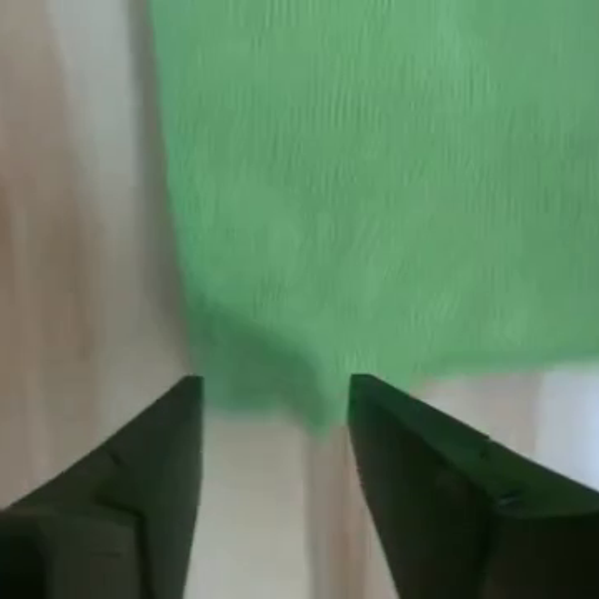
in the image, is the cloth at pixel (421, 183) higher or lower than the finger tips higher
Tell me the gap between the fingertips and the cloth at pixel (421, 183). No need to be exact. 3 inches
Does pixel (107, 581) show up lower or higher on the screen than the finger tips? lower
